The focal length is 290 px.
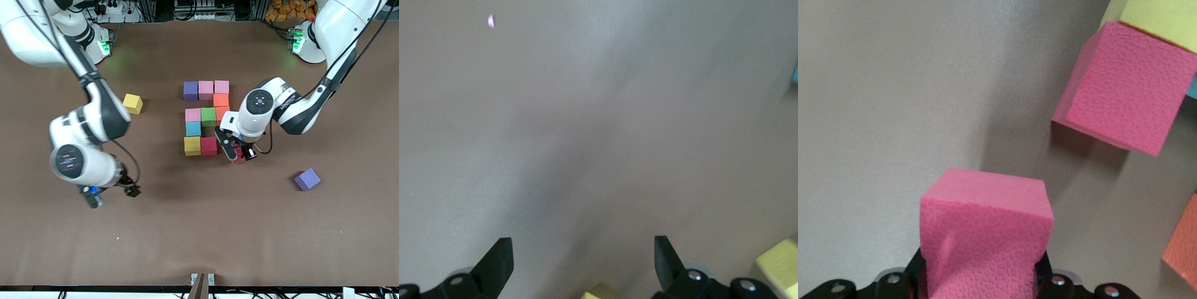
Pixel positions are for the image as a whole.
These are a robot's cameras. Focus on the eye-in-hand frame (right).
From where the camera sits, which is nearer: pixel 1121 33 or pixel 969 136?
pixel 1121 33

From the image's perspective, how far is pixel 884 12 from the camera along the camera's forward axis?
221mm

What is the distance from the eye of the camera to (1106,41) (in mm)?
160

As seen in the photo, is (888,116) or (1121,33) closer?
(1121,33)

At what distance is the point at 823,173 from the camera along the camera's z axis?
237 mm

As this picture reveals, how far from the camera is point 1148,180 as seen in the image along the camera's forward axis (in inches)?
8.90

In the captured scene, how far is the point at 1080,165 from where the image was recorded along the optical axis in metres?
0.226

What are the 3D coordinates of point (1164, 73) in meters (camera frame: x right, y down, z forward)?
(0.093, -0.043, 0.160)

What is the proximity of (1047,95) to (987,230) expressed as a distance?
0.131 m

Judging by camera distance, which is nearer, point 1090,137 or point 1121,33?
point 1121,33

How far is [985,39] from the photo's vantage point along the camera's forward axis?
0.220m

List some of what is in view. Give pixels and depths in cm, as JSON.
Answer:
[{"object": "red block", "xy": [985, 249], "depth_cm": 12.7}]

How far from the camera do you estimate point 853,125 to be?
0.231 m

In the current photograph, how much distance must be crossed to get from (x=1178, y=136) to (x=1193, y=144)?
13 millimetres

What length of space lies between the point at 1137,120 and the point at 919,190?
0.548 feet

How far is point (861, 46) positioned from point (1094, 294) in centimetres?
22.7

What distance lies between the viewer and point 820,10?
223mm

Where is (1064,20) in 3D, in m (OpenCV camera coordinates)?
(0.050, -0.097, 0.216)
